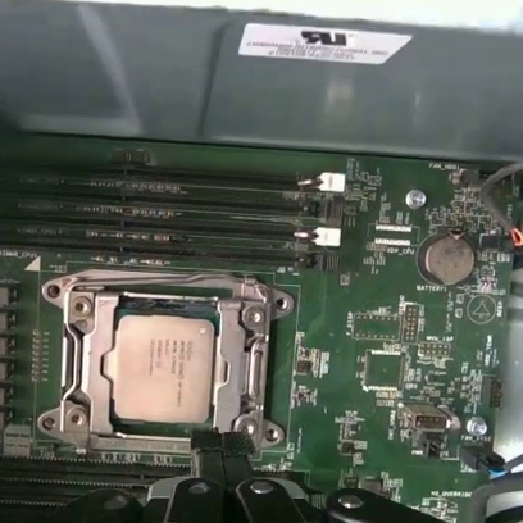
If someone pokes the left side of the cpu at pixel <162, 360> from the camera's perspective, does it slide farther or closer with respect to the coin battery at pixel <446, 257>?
Closer.

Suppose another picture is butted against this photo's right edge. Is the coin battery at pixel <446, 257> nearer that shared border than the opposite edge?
Yes.

